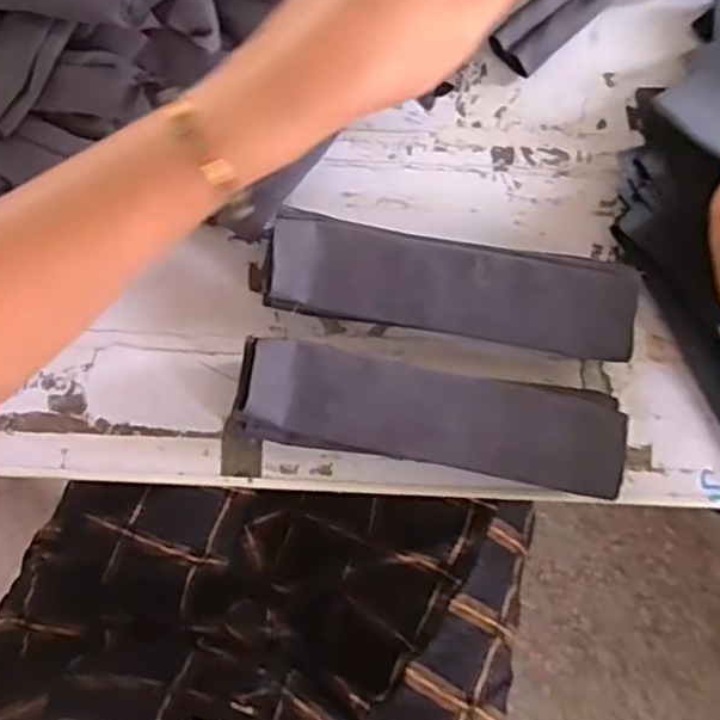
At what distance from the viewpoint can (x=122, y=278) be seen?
290 millimetres

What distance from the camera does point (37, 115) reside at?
367 mm

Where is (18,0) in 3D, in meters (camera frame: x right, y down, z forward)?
(-0.185, -0.195, 0.358)

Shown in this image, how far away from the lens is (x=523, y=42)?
1.506 ft

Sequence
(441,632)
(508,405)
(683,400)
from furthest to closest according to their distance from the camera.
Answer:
(441,632) → (683,400) → (508,405)

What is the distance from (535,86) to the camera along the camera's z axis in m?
0.469

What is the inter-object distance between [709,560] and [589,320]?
0.932m

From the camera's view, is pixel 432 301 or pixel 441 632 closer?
pixel 432 301

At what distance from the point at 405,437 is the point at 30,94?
0.872ft

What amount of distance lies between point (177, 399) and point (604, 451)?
0.716ft

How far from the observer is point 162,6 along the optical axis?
0.365 metres

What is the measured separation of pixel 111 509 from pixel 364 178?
282mm

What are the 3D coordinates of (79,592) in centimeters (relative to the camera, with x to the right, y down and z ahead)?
(-19.3, 15.4, 51.7)

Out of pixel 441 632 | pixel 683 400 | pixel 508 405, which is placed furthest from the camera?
pixel 441 632

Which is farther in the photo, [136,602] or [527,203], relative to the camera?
[136,602]

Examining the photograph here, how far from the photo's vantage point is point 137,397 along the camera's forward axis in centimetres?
40.9

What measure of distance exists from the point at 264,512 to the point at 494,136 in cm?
31.0

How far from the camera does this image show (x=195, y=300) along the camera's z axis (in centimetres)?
42.3

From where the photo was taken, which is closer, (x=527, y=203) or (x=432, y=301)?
(x=432, y=301)

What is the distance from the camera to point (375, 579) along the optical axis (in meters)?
0.547

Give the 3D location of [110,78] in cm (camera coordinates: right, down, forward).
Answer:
(-13.4, -15.2, 36.9)

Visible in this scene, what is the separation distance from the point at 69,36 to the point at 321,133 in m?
0.187

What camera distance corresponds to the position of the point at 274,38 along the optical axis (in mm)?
264
